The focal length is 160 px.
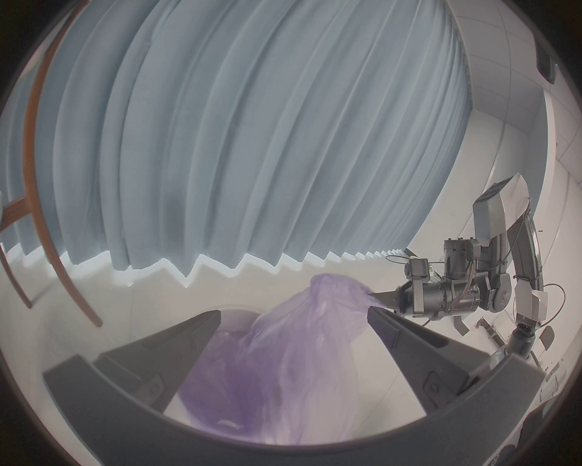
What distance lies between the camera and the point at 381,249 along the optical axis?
1545mm

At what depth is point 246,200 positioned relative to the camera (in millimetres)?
503

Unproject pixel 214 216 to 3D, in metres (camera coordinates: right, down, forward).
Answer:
(-0.283, -0.064, 0.544)

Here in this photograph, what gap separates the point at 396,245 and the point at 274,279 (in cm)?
175.8

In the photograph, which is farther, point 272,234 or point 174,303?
point 272,234

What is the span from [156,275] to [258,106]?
2.208 feet

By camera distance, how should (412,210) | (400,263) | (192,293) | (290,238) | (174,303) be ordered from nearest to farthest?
(174,303)
(192,293)
(290,238)
(412,210)
(400,263)

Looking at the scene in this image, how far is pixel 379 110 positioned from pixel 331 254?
95.0 centimetres

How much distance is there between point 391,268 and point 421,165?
3.343 ft

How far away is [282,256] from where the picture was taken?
2.880 ft

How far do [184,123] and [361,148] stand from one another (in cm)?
65.4

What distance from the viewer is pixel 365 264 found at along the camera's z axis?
126.5cm

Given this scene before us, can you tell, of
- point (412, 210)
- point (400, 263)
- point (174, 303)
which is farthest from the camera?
point (400, 263)

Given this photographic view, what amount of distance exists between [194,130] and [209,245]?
43.5 centimetres

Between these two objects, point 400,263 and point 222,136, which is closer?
point 222,136

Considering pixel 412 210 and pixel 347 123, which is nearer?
pixel 347 123

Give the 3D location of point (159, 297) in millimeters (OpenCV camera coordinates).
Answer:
(-437, 212, 404)

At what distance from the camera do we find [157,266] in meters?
0.482

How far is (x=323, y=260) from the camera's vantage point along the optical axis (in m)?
1.045

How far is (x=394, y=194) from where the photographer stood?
3.388ft

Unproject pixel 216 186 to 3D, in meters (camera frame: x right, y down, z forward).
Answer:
(-0.255, -0.162, 0.496)

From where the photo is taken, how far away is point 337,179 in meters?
0.661

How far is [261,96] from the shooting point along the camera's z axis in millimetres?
369
